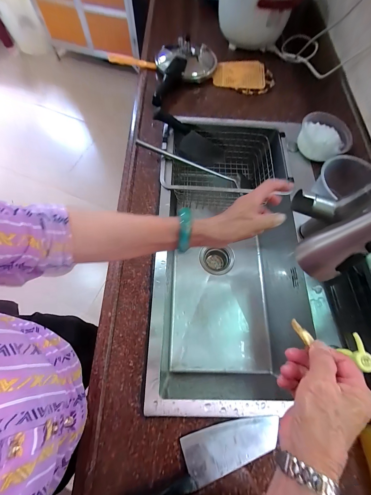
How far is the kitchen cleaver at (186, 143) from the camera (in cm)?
66.9
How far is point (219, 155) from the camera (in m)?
0.58
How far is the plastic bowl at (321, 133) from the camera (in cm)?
58.1
